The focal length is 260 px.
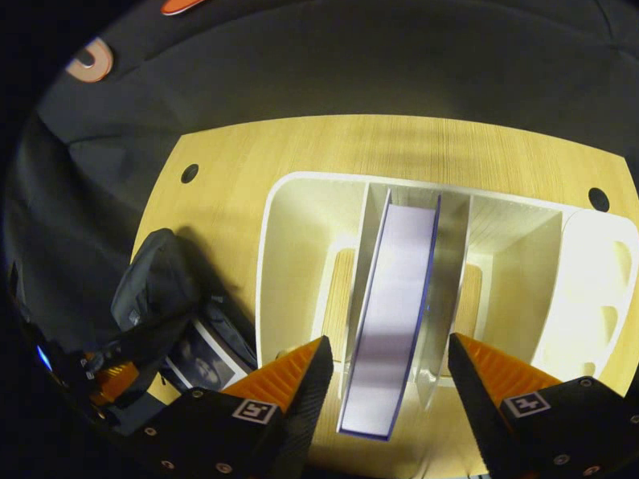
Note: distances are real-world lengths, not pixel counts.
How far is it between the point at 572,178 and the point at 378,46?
38.8 cm

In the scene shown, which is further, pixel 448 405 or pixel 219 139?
pixel 219 139

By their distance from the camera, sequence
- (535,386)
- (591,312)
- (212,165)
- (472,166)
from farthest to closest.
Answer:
(212,165) → (472,166) → (591,312) → (535,386)

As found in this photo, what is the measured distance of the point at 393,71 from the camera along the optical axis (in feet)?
0.859

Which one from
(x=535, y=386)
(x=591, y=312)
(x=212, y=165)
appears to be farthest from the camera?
(x=212, y=165)

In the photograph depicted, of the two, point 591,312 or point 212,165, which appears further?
point 212,165

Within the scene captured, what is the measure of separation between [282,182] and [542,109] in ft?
1.245

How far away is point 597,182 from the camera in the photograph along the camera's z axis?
0.236m

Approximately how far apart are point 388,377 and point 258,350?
16.4cm

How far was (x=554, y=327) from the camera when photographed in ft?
0.414

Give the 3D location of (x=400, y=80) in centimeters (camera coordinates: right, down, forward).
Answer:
(9.6, -24.9, 27.8)

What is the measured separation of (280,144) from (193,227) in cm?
25.4

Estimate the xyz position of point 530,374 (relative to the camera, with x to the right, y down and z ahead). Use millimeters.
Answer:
(83, 67, 66)

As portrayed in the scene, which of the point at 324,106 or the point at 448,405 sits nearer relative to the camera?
the point at 448,405

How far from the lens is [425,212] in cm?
12.6

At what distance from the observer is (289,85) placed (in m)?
0.343

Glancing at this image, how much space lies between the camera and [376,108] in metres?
0.382

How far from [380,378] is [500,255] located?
0.253 metres

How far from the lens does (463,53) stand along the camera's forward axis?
18.2 centimetres

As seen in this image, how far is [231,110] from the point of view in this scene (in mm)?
446

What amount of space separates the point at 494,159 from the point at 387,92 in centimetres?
20.9

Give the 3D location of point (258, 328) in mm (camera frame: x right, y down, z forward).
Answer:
(-62, 94, 228)

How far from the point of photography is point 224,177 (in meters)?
0.490
